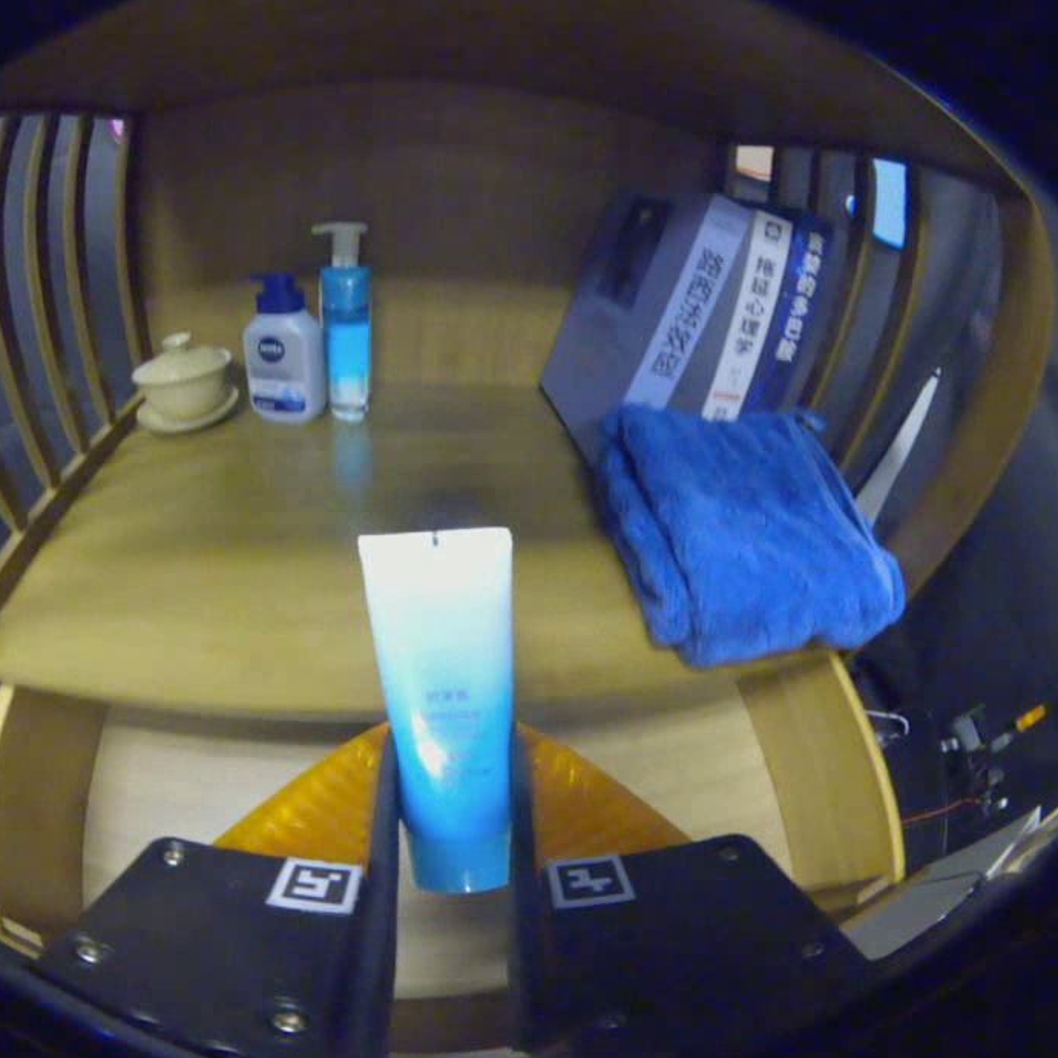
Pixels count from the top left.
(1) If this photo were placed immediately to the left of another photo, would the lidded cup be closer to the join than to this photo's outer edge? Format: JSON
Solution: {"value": "no"}
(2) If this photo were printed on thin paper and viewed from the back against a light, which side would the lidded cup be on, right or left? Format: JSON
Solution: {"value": "right"}
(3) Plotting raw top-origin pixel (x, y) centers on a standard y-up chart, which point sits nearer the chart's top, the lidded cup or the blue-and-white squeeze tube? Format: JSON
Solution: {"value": "the blue-and-white squeeze tube"}
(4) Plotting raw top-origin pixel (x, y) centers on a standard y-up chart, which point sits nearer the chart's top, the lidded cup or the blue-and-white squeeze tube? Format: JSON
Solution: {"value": "the blue-and-white squeeze tube"}
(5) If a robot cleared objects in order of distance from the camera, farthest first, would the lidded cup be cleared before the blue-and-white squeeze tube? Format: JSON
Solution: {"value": "yes"}
